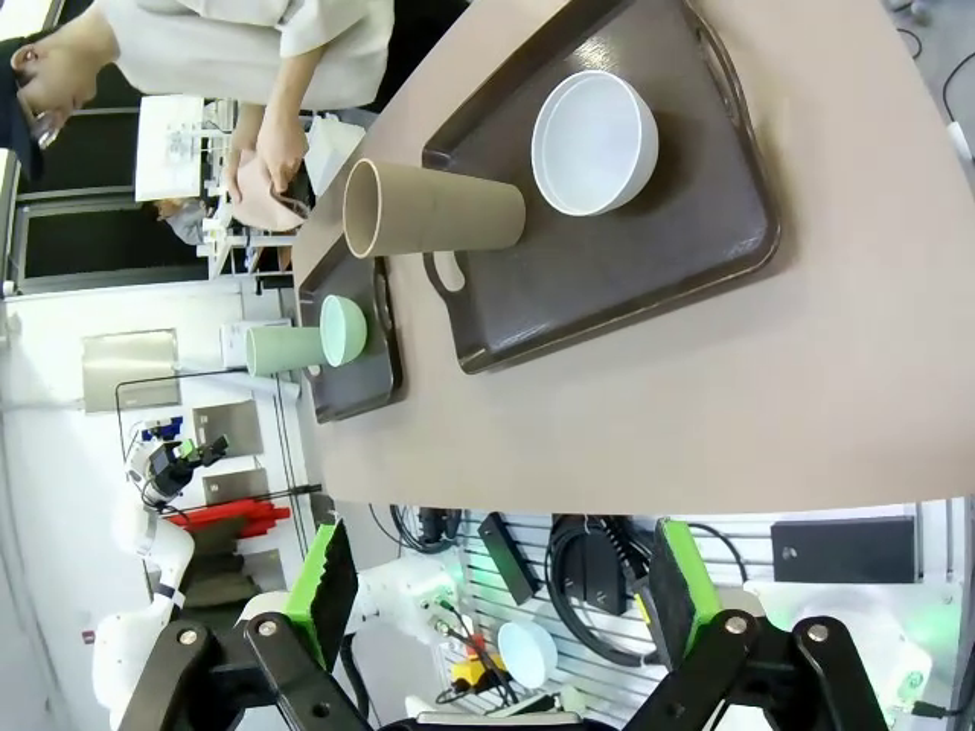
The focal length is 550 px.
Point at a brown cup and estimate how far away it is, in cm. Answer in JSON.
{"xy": [401, 209], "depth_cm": 43.7}
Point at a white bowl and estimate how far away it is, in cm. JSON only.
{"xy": [594, 137], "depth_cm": 42.7}
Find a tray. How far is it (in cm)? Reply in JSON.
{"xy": [581, 277], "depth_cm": 48.3}
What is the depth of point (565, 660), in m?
0.775
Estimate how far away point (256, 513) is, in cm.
380.9
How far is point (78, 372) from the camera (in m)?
3.125
